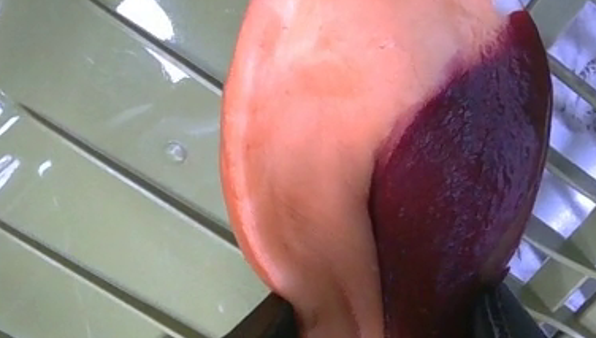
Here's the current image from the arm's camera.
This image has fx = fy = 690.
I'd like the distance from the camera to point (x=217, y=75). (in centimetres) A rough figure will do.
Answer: 17 cm.
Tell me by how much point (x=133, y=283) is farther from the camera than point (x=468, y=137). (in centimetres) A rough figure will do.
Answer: 7 cm.
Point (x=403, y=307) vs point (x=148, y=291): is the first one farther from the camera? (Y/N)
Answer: N.
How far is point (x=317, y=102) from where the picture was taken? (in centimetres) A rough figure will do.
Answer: 12 cm.
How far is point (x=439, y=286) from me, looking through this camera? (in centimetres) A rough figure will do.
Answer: 13 cm.
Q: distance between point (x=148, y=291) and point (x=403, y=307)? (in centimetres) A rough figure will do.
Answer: 9 cm.
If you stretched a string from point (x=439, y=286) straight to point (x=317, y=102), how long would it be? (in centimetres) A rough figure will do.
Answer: 4 cm.
